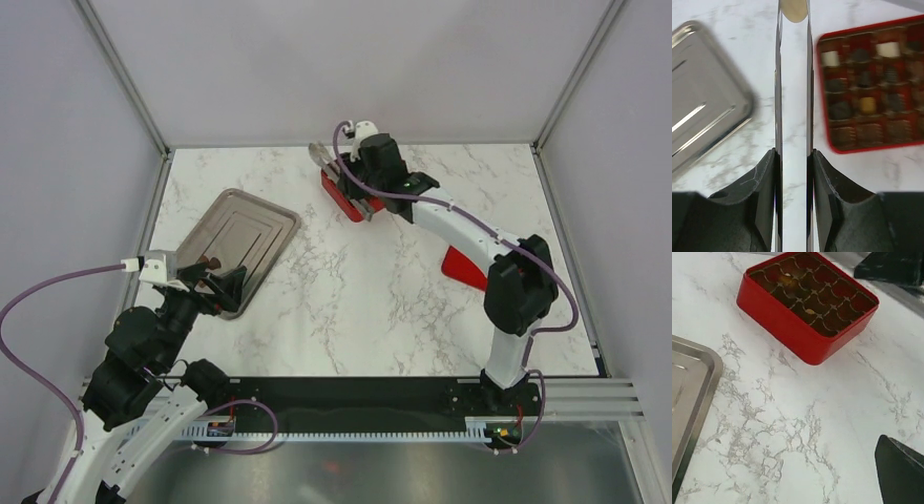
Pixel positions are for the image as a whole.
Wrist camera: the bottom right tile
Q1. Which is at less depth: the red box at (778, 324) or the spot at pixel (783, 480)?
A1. The spot at pixel (783, 480).

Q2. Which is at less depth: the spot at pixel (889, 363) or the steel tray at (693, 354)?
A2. The steel tray at (693, 354).

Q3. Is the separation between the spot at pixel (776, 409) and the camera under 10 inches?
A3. No.

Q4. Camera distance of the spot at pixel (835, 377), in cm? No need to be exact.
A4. 62 centimetres.

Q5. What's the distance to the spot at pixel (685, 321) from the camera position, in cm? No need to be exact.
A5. 59 centimetres.

